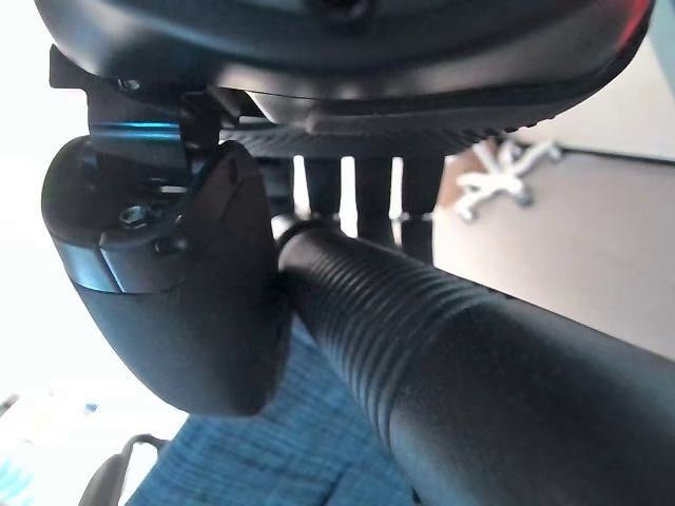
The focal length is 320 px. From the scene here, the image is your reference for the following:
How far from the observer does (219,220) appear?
0.244 ft

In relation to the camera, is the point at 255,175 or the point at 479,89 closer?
the point at 479,89

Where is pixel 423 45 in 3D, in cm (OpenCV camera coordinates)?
(1.4, -3.4, 5.1)

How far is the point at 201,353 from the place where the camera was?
82 millimetres

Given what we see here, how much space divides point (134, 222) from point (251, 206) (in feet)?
0.089

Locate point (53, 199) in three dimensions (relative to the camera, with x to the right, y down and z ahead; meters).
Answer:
(-0.058, -0.013, 0.065)

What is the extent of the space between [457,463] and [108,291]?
74mm

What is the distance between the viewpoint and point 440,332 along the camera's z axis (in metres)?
0.061

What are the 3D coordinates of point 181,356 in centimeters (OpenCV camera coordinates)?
(-3.9, 2.4, 8.1)

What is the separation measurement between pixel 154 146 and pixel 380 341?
61 mm

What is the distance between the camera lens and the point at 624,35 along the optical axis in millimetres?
54

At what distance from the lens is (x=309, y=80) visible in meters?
0.058

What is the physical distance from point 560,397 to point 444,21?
59mm

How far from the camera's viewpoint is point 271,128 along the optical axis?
8.7cm

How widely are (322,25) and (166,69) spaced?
0.091 ft

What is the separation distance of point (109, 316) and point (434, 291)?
0.240 feet

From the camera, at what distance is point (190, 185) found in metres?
0.069

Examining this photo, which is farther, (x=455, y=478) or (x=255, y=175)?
(x=255, y=175)

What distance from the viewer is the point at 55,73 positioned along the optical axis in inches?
2.40

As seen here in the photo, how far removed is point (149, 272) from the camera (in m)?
0.066

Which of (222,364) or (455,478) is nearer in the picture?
(455,478)
